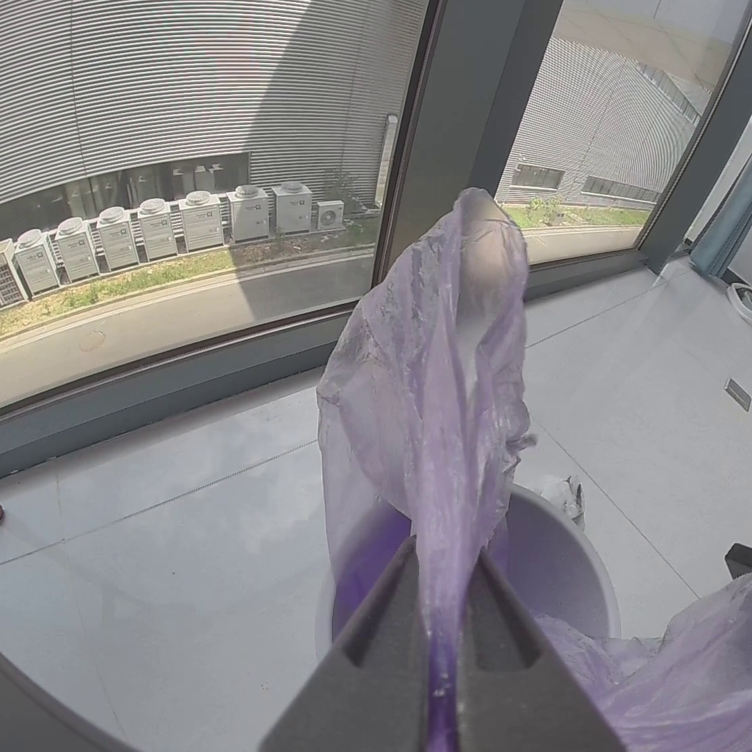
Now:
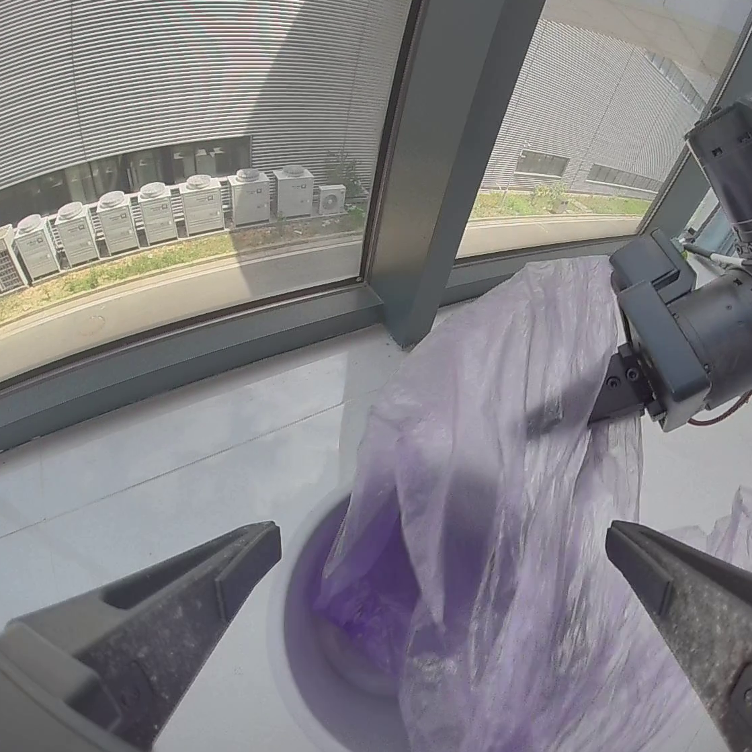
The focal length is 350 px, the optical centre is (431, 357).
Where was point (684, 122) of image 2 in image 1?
[678, 133]
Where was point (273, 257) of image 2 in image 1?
[273, 273]
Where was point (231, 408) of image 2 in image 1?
[232, 424]
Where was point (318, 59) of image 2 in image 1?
[317, 76]
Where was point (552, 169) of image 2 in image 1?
[548, 181]
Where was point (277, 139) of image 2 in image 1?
[275, 156]
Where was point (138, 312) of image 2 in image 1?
[138, 328]
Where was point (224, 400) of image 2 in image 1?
[224, 416]
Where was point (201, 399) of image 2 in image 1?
[202, 415]
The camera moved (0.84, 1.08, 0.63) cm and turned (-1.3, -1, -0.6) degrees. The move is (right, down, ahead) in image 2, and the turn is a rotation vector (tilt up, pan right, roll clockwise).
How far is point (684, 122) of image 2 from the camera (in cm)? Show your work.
Same point in image 1: (678, 133)
Lens distortion: too large to triangulate
Depth ≈ 101.3 cm
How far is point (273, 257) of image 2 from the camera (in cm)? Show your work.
Same point in image 1: (273, 273)
Lens distortion: too large to triangulate
Depth ≈ 54.4 cm
